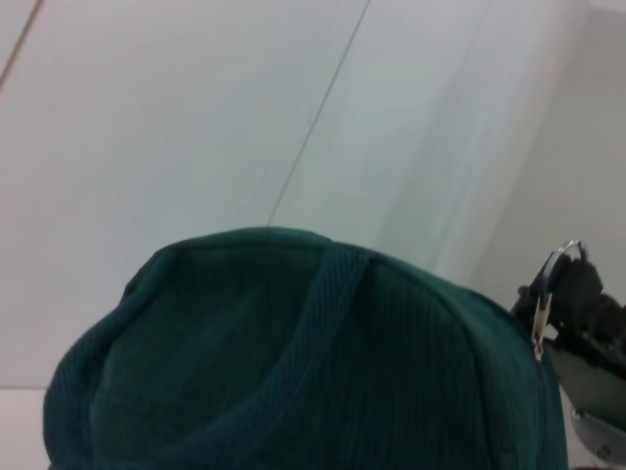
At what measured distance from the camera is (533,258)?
146.2cm

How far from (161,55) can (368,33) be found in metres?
0.314

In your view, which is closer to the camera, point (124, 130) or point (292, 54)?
point (124, 130)

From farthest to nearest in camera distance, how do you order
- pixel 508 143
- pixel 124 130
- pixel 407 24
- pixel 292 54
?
pixel 508 143 → pixel 407 24 → pixel 292 54 → pixel 124 130

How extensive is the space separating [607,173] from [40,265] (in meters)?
1.307

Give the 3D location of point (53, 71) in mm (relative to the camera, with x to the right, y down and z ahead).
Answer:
(-180, -118, 428)

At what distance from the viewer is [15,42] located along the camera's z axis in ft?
1.309

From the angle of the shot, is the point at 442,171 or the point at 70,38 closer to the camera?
the point at 70,38

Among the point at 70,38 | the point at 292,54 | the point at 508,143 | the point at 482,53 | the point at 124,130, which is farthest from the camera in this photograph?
the point at 508,143

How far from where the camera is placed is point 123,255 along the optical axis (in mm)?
545

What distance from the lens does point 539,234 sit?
145.8 centimetres

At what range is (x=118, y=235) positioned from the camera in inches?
20.96

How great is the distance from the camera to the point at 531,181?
1459 mm

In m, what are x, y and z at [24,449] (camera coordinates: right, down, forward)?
(-0.191, 0.144, 0.408)

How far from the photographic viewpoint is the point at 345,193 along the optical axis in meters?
0.837

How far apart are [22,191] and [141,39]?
14.9 centimetres

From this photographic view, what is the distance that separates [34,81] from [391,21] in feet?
1.561

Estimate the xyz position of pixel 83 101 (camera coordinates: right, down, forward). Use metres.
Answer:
(-0.169, -0.103, 0.455)

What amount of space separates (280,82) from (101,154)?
0.223m

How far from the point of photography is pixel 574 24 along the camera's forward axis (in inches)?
53.60

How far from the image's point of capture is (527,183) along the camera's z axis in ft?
4.797

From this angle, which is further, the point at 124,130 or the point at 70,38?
the point at 124,130

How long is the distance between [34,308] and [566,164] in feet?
4.200
